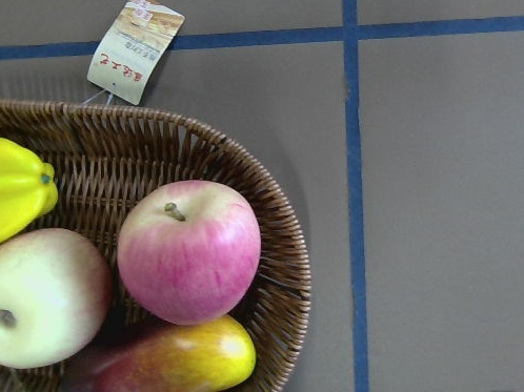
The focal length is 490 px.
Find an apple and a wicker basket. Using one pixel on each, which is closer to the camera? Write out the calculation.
Apple: pixel (38, 294), depth ≈ 27.5 cm
Wicker basket: pixel (111, 155), depth ≈ 33.7 cm
Comparison: 27.5 < 33.7
Answer: apple
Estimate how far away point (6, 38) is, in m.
0.355
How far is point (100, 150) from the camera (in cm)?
33.5
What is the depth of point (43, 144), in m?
0.337
